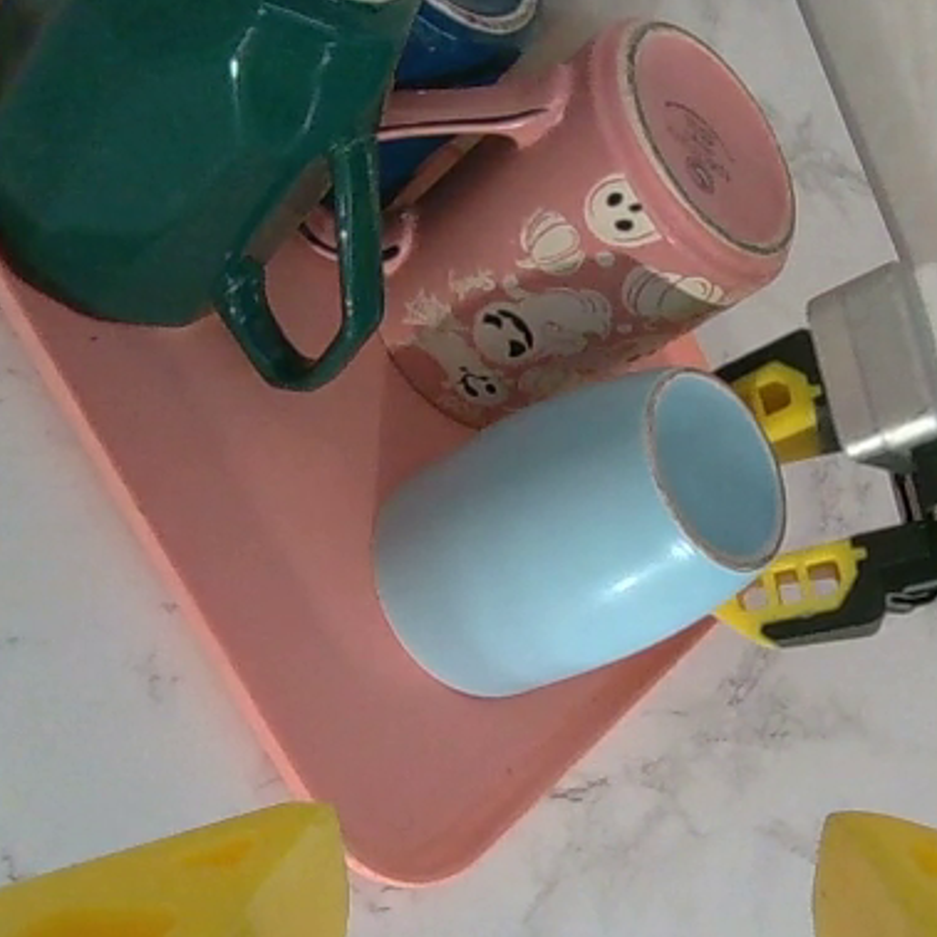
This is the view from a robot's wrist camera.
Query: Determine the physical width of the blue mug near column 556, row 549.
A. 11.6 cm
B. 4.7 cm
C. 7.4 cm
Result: C.
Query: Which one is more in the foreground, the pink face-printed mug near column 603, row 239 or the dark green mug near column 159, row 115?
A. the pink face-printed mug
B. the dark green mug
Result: B.
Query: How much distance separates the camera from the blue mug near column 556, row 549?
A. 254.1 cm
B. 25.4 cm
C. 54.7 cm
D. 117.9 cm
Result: B.
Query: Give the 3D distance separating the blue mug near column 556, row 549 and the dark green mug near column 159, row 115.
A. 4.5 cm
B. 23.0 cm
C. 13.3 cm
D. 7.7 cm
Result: C.
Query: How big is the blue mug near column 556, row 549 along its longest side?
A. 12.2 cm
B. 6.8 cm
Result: A.
